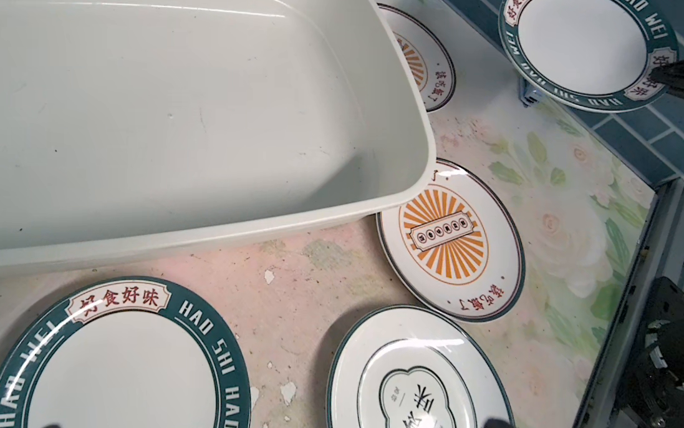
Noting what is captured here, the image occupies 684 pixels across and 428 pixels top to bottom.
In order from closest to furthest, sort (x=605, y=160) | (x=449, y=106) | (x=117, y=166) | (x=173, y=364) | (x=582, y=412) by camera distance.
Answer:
1. (x=173, y=364)
2. (x=117, y=166)
3. (x=582, y=412)
4. (x=449, y=106)
5. (x=605, y=160)

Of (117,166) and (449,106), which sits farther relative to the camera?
(449,106)

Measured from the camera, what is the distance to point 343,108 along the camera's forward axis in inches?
19.63

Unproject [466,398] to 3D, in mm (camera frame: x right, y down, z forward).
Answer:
(110, 158, 419)

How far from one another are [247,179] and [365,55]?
7.65 inches

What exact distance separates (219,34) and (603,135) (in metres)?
0.650

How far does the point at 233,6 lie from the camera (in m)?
0.487

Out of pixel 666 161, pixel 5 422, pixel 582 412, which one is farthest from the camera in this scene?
pixel 666 161

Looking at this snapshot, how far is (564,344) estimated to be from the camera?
0.510 metres

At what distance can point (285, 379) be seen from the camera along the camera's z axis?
1.178 feet

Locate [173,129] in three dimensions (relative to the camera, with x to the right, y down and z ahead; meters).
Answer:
(-0.171, -0.078, 0.396)

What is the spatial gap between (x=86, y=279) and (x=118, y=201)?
6.8 centimetres

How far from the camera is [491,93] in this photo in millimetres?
656

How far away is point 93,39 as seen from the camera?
1.291ft

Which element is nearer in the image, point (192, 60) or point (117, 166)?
point (117, 166)

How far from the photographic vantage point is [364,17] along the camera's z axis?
47.8 cm

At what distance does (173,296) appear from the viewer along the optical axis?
0.330 metres

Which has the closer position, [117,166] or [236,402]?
[236,402]

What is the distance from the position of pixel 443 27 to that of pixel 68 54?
0.540 meters

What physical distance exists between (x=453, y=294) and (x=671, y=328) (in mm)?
249

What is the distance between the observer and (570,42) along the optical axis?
0.495m

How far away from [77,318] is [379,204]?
9.99 inches

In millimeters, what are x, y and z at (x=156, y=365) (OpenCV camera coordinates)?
(-146, 111, 313)
